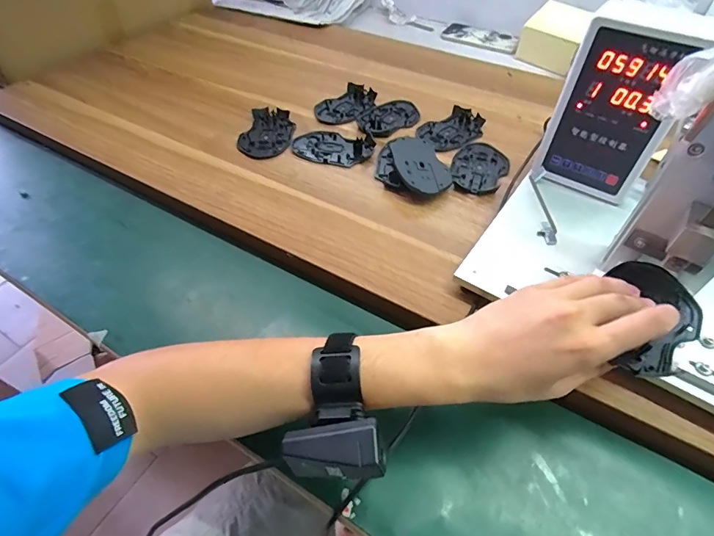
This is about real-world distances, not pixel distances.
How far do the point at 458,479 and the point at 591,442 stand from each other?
12.0cm

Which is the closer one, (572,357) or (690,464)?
(572,357)

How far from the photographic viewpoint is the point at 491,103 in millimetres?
660

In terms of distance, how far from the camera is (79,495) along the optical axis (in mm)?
251

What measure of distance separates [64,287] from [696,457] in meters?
0.632

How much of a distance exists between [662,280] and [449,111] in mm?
411

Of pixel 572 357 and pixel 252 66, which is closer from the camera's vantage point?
pixel 572 357

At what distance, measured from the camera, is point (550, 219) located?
0.454 m

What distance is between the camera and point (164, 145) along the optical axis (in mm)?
589

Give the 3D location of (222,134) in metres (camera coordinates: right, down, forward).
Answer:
(-0.204, -0.202, 0.619)

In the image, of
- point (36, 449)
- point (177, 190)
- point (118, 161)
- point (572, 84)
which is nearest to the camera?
point (36, 449)

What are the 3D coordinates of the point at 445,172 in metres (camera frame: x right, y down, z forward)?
(0.115, -0.125, 0.531)

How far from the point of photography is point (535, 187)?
0.490 meters

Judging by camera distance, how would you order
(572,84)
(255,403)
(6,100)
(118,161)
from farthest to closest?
(6,100) > (118,161) > (572,84) > (255,403)

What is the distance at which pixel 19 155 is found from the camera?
624 mm

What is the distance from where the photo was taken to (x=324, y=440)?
0.905 ft

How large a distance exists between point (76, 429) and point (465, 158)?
52.0 cm

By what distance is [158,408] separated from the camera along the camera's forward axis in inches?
11.97

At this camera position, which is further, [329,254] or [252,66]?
[252,66]

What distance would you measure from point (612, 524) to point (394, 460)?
0.560 ft

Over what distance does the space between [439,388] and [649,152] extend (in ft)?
1.119

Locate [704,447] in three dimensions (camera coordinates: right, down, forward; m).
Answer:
(0.273, 0.141, 0.321)

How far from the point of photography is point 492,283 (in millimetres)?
402
